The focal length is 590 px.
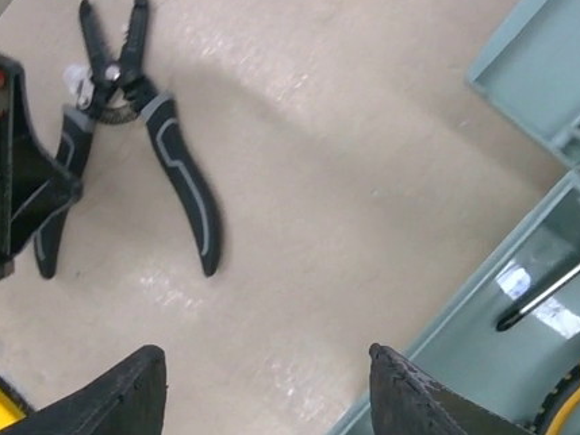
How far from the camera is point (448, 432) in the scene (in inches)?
3.37

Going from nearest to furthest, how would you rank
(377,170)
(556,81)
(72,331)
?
(556,81)
(377,170)
(72,331)

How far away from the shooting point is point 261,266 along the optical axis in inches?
12.99

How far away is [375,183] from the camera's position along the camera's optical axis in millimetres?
318

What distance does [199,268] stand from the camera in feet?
1.11

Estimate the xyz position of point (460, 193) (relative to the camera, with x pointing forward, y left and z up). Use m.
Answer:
(0.309, -0.088, 0.012)

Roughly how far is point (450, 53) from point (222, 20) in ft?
0.41

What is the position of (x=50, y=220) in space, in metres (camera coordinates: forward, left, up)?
(0.342, 0.142, -0.002)

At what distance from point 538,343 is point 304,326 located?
0.12 m

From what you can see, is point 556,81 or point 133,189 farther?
point 133,189

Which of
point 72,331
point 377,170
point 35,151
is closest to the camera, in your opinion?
point 35,151

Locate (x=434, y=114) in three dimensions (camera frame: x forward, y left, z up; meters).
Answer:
(0.312, -0.075, 0.053)

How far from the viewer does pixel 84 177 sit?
35.2 cm

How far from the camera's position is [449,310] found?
205 millimetres

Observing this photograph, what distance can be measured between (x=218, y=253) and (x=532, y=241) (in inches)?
6.53

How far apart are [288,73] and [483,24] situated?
10.3 centimetres

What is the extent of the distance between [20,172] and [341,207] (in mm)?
164

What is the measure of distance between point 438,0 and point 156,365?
0.26 metres

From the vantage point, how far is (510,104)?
0.21m

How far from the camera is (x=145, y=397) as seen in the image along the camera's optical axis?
120 mm

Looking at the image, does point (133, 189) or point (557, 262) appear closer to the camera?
point (557, 262)

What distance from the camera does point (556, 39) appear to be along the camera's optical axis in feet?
0.69

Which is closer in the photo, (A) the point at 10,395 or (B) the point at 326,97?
(B) the point at 326,97
